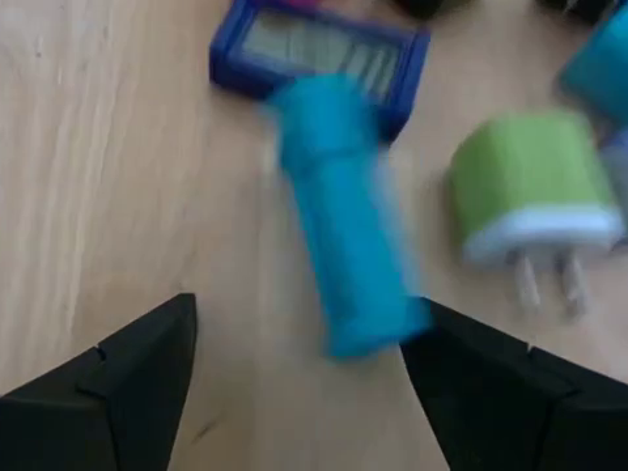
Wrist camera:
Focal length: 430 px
<question>Measure how far the blue cylinder at pixel 342,215 is from the gripper's fingertips. Measure in mm.</question>
<answer>29</answer>
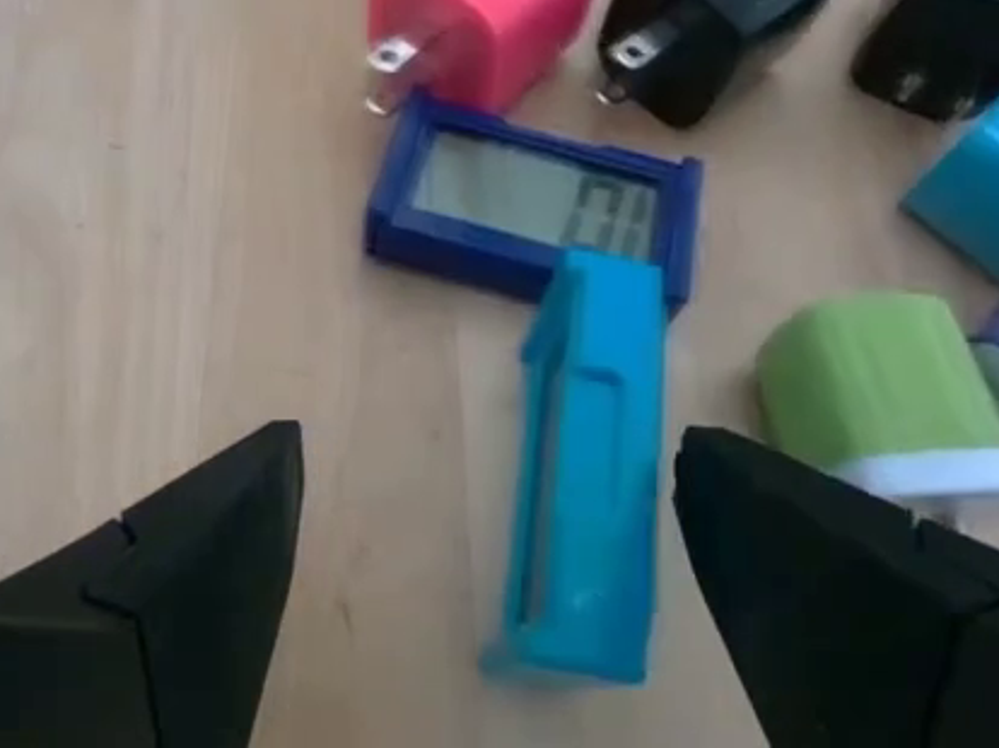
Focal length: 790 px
<question>Measure how far the teal-blue bar at pixel 585,471 is from the gripper's fingertips. Measure in mm.</question>
<answer>14</answer>
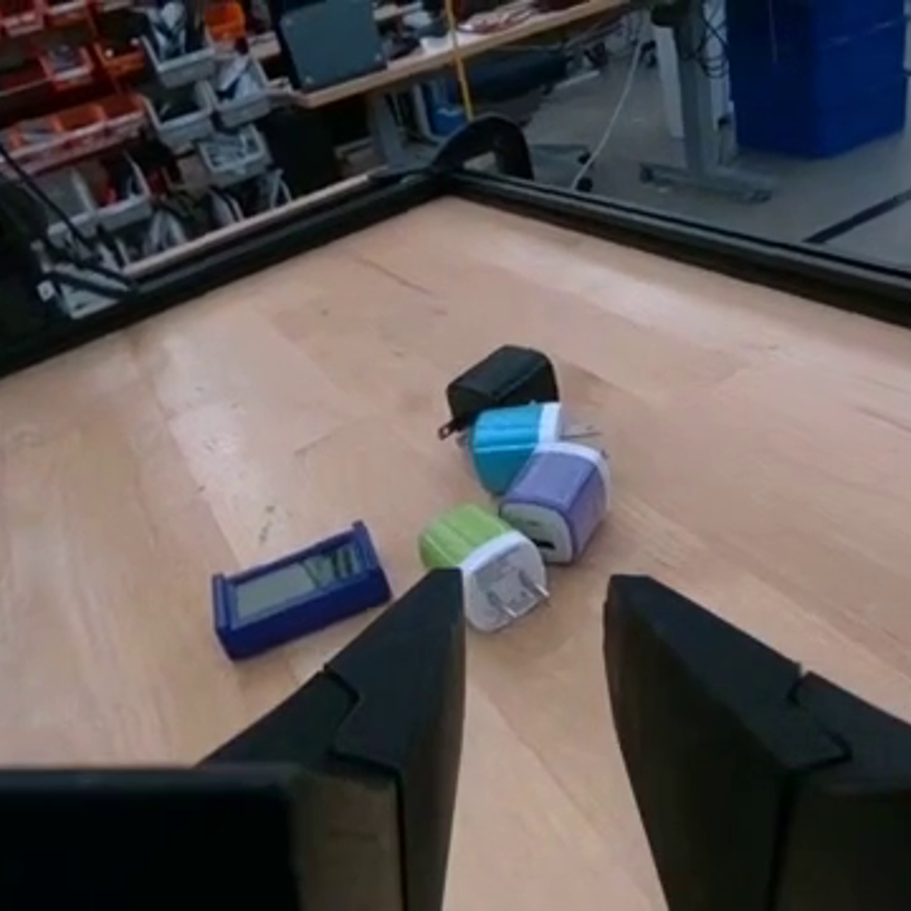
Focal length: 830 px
<question>Measure how far the black plug at pixel 499,383 is from the gripper's fingertips. Measure in mm.</question>
<answer>245</answer>
